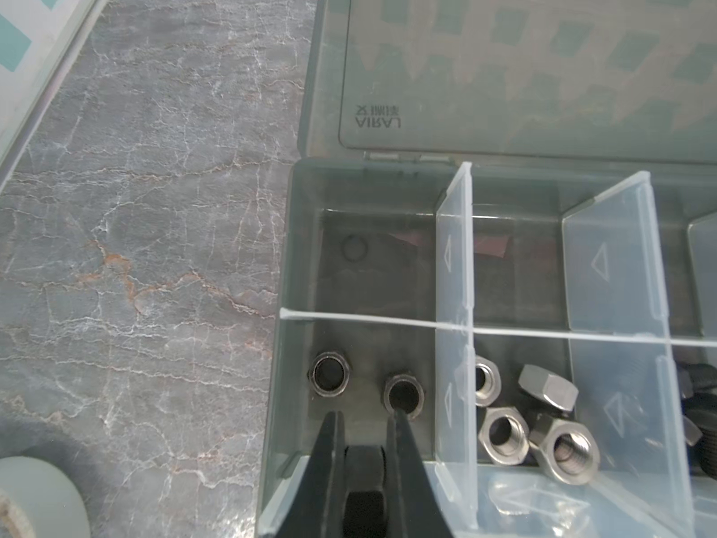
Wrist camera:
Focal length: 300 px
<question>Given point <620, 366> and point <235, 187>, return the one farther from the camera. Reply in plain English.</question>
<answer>point <235, 187></answer>
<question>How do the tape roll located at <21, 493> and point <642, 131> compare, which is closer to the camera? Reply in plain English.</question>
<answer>The tape roll located at <21, 493> is closest.</answer>
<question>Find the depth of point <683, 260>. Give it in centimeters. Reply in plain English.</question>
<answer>Depth: 16.7 cm.</answer>
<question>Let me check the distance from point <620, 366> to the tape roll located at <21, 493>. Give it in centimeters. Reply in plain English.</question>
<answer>Approximately 27.3 cm.</answer>
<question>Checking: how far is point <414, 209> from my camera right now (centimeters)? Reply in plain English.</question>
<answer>Depth: 17.1 cm.</answer>
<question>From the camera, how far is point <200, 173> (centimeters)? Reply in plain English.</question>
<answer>18.8 cm, roughly.</answer>
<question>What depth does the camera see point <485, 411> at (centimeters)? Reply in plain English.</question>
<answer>Looks like 14.9 cm.</answer>
